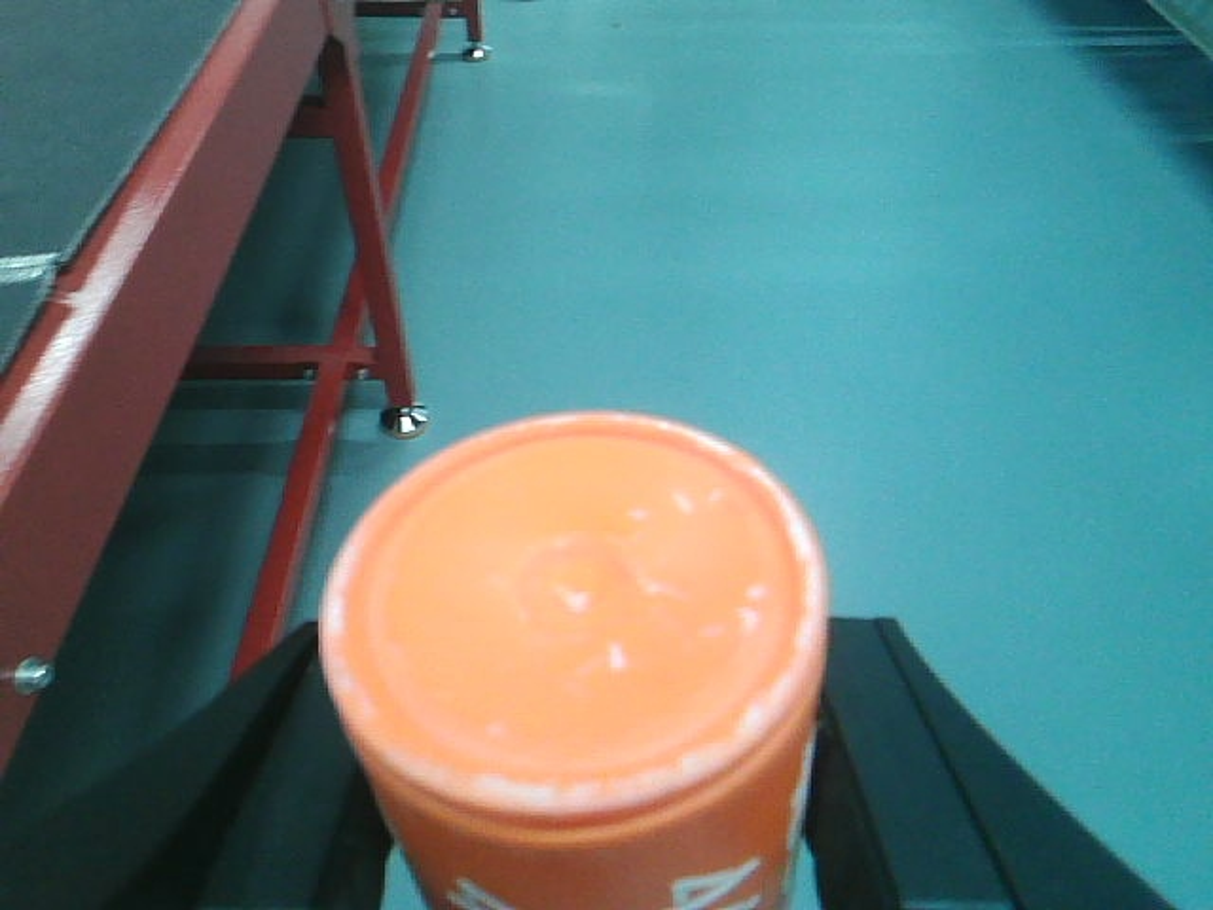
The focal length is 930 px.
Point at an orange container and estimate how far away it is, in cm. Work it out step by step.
Position in the image: (575, 615)
Edge pixels: (323, 661), (823, 661)
Apparent size = 823 - 323 = 500 px
Actual size ≈ 5.0 cm
Depth = focal length * actual size / apparent size = 930 * 5.0 / 500 = 9.3 cm
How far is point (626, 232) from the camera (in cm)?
192.7
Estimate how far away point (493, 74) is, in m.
2.424
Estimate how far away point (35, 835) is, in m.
0.084
